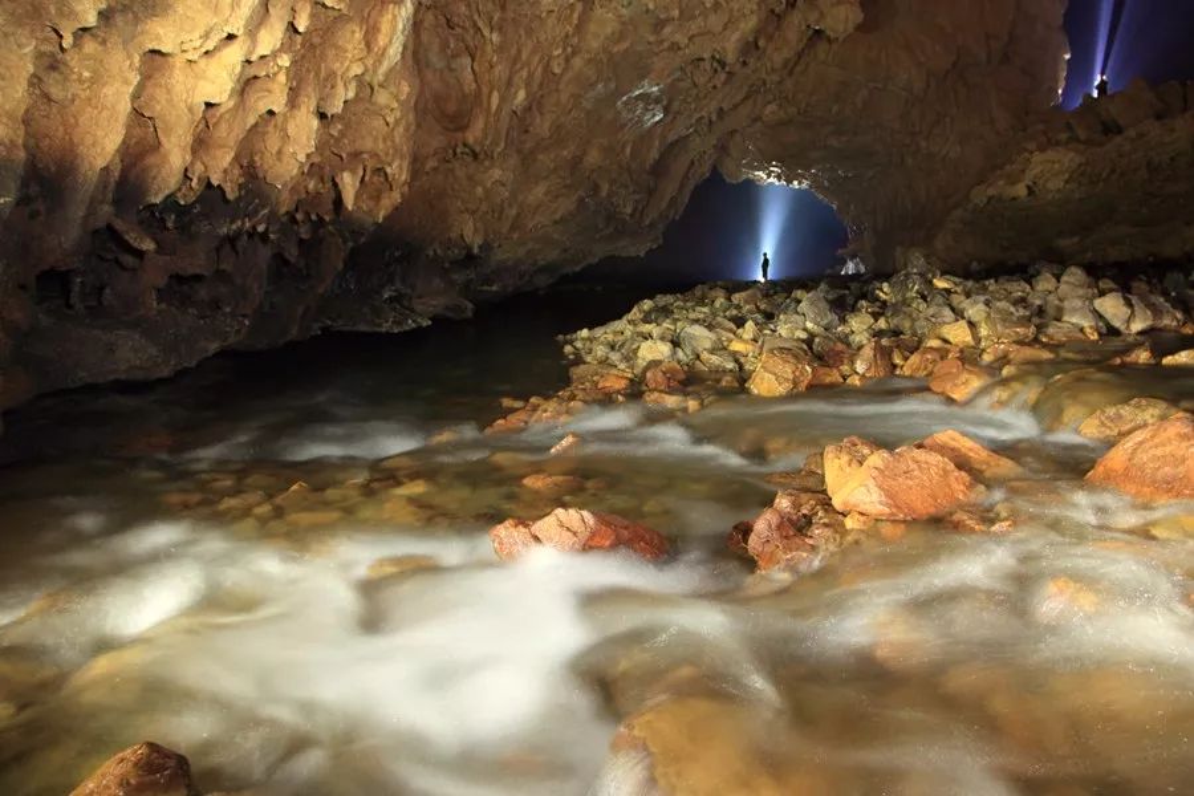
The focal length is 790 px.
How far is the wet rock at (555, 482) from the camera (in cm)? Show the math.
Opposite edges: (521, 481), (580, 484)
Actual span ≈ 32.9 cm
Span in the image = sqrt((580 - 521)^2 + (484 - 481)^2) = 59 px
Depth = focal length * actual span / span in the image = 790 * 32.9 / 59 = 440.5 cm
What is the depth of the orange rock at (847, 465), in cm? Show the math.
Opposite edges: (875, 444), (827, 494)
Actual span ≈ 32.5 cm
Span in the image = sqrt((875 - 827)^2 + (494 - 444)^2) = 69 px
Depth = focal length * actual span / span in the image = 790 * 32.5 / 69 = 372.1 cm
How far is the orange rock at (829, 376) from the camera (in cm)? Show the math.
Opposite edges: (809, 380), (844, 380)
Actual span ≈ 28.6 cm
Span in the image = 844 - 809 = 35 px
Depth = focal length * actual span / span in the image = 790 * 28.6 / 35 = 645.5 cm
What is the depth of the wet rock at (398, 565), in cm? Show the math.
Opposite edges: (365, 576), (439, 563)
Actual span ≈ 33.5 cm
Span in the image = sqrt((439 - 365)^2 + (576 - 563)^2) = 75 px
Depth = focal length * actual span / span in the image = 790 * 33.5 / 75 = 352.9 cm
